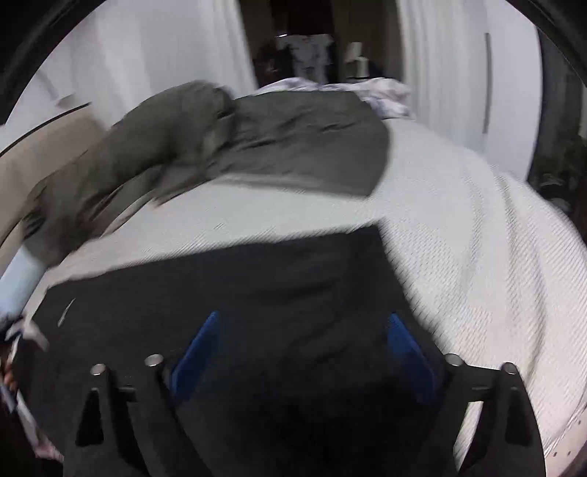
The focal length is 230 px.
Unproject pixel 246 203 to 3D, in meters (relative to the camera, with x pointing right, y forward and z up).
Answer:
(-0.121, 0.513, 0.115)

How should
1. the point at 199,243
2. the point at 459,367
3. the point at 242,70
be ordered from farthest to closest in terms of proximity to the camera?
the point at 242,70 > the point at 199,243 > the point at 459,367

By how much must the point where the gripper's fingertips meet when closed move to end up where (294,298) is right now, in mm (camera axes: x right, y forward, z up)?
(-6, 149, -20)

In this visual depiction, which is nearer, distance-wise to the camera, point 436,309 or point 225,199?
point 436,309

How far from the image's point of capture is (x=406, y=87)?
1.084 m

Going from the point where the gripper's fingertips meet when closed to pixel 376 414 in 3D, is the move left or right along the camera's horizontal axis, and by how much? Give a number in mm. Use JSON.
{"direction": "right", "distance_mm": 65}

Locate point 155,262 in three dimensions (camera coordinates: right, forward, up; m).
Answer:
(-0.290, 0.397, -0.021)

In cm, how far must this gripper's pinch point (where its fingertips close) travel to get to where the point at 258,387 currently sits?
12.2

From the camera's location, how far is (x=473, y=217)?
333 millimetres

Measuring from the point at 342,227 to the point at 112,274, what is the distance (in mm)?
511

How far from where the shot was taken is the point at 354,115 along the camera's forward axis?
0.716 m

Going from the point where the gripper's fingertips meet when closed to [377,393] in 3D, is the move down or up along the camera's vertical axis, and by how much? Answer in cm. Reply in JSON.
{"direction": "down", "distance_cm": 8.8}

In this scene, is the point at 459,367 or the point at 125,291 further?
the point at 125,291

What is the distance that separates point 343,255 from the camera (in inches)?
12.70

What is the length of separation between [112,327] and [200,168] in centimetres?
54.8

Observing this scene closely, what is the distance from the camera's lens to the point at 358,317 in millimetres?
239

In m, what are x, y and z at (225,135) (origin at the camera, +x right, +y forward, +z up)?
(-0.250, 0.679, 0.398)

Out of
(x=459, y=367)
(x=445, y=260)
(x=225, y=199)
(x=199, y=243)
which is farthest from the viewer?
(x=225, y=199)

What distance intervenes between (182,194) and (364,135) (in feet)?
1.989

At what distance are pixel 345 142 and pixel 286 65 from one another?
3147 mm

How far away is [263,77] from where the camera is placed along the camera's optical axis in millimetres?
2437

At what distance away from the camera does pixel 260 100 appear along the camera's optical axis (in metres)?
0.806

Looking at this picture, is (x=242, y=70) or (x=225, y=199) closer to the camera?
(x=225, y=199)

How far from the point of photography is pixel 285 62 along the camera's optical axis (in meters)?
2.503

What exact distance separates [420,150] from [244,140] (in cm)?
57.8

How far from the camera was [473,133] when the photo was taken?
130.7cm

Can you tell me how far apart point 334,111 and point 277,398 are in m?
0.879
